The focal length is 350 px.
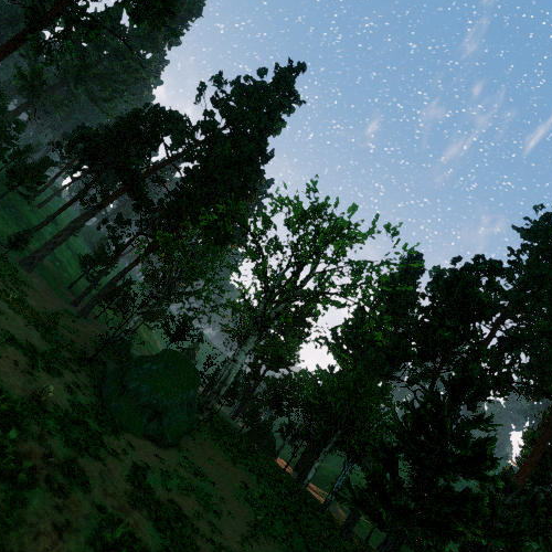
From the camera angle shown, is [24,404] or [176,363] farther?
[176,363]

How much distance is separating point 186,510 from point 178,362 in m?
11.1

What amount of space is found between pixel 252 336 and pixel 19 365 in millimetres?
17222

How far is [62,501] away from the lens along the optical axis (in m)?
9.37

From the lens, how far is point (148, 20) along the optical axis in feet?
91.5

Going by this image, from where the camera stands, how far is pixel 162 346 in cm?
7662

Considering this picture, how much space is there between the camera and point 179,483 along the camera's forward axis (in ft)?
57.8

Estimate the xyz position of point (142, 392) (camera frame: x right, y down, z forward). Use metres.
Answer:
(-8.17, 7.07, 21.41)

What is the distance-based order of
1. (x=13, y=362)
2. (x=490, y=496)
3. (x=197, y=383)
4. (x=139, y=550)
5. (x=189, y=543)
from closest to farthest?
(x=139, y=550), (x=189, y=543), (x=13, y=362), (x=197, y=383), (x=490, y=496)

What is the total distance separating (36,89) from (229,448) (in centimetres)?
7242

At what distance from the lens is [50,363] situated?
17.2 metres

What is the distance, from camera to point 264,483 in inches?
921

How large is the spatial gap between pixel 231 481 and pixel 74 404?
11.2 meters

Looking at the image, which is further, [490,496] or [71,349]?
[490,496]

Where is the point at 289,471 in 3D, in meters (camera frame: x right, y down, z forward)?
(1.53, 23.23, 42.40)

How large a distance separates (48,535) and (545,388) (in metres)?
49.1

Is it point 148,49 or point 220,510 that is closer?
point 220,510

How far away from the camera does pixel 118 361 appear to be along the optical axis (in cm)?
2957

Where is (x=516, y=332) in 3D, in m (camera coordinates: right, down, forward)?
(31.30, 7.37, 47.34)

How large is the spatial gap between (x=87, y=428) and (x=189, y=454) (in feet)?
29.4

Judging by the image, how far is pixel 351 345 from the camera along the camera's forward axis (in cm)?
5573

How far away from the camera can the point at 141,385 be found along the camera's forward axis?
2177 cm

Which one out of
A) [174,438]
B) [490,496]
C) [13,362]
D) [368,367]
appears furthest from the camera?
[368,367]
